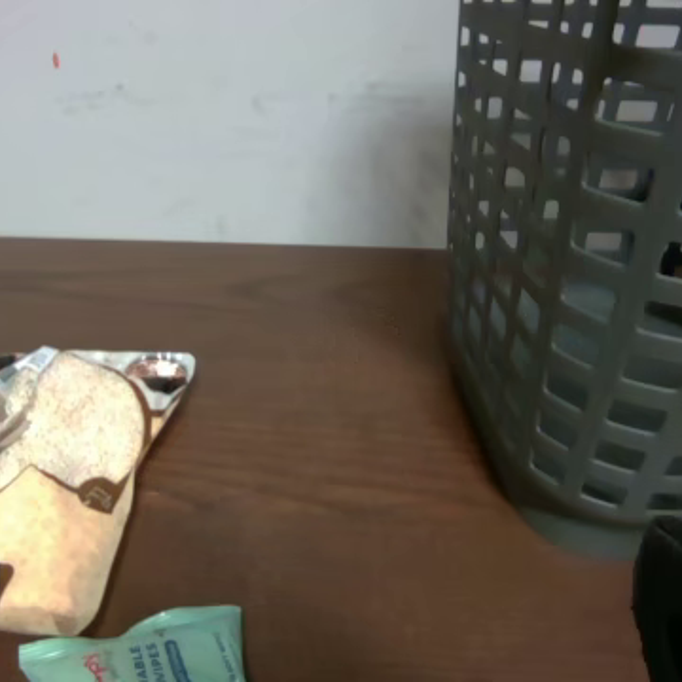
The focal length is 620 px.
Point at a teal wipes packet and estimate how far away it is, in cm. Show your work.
Pixel: (180, 646)
Edges: (25, 644), (239, 644)
Span in pixels = 239 - 25 = 214 px
Physical span: about 8.1 cm
Depth = focal length * physical span / span in pixels = 620 * 8.1 / 214 = 23.5 cm
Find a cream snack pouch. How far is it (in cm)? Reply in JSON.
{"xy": [29, 476], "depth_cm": 30.9}
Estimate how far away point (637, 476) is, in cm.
25.4
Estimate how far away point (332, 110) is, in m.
0.54
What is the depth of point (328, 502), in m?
0.33
